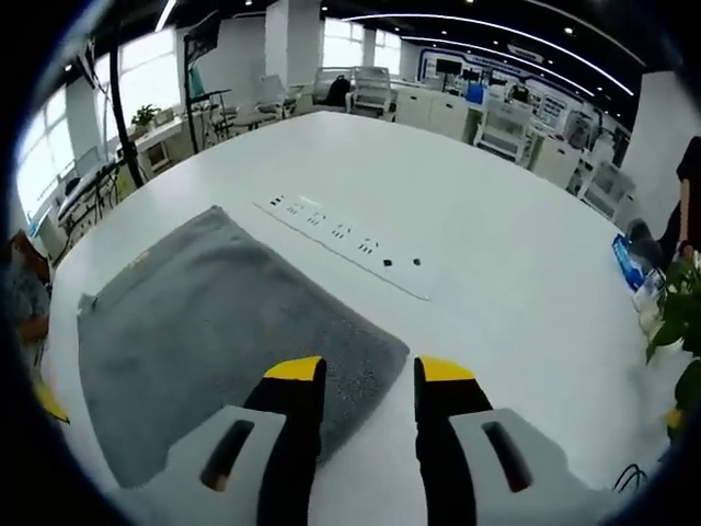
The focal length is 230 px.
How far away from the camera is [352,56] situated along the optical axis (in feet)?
13.649

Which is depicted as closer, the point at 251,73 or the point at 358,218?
the point at 358,218

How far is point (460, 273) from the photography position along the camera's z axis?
24.7cm

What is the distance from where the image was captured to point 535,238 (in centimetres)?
30.5

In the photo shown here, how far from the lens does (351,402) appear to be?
0.487 feet

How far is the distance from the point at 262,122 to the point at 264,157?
8.327ft

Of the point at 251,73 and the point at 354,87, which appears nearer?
the point at 354,87

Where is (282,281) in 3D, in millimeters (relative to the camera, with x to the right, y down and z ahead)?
(-82, 27, 228)

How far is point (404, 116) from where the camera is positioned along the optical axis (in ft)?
7.206

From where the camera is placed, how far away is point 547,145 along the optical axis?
145.0 centimetres

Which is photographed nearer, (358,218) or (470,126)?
(358,218)

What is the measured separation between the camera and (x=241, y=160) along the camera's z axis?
1.505ft

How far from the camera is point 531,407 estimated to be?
13.4 cm

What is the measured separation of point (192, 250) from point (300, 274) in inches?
6.65

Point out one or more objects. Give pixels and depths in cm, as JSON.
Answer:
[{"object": "towel", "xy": [197, 318], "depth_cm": 18.6}, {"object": "flush power strip", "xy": [345, 242], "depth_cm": 27.4}]

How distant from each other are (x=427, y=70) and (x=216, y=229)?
24.673 feet

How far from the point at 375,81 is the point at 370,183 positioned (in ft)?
8.210

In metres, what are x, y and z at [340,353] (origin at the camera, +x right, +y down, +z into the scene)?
(-0.018, 0.081, 0.178)
